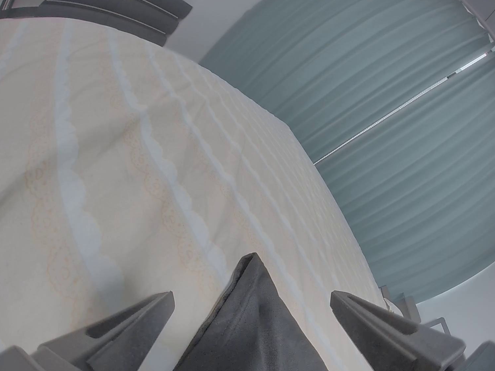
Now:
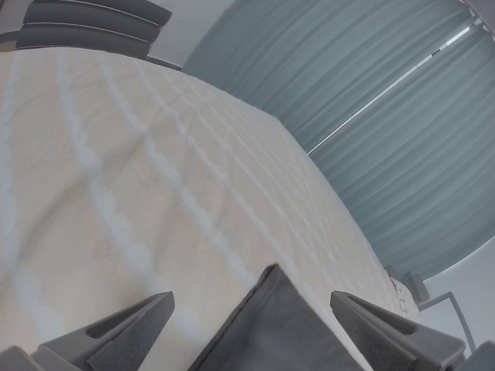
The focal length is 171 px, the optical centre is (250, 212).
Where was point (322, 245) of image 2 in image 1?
[327, 263]
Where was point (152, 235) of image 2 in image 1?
[128, 245]
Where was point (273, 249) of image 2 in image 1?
[278, 269]
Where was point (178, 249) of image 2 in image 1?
[161, 266]
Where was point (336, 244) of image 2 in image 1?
[338, 263]
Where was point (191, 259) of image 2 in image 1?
[177, 280]
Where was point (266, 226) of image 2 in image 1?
[271, 241]
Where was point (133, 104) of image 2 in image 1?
[134, 82]
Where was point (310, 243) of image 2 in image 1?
[315, 262]
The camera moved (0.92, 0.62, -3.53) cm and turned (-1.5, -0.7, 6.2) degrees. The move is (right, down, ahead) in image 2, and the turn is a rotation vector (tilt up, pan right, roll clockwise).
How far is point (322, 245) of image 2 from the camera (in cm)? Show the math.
Same point in image 1: (327, 263)
Lens distortion: too large to triangulate
Depth ≈ 35.2 cm
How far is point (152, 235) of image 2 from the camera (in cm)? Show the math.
Same point in image 1: (128, 245)
Lens distortion: too large to triangulate
Depth ≈ 12.3 cm
